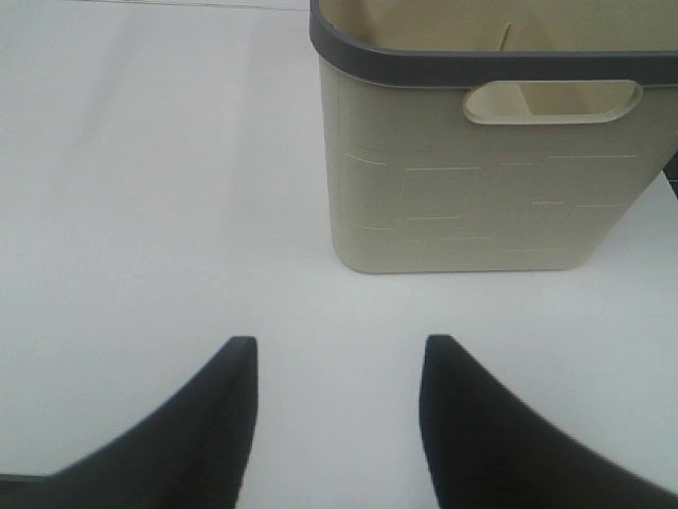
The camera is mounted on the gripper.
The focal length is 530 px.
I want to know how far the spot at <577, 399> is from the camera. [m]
0.36 m.
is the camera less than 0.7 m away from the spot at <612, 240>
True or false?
True.
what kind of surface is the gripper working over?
a plain white tabletop
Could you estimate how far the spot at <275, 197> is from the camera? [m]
0.46 m.
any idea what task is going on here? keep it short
unclear, maybe approaching the bin
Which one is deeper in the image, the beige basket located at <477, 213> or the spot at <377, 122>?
The beige basket located at <477, 213>.
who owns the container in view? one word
Unknown
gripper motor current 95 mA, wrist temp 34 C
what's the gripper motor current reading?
95 mA
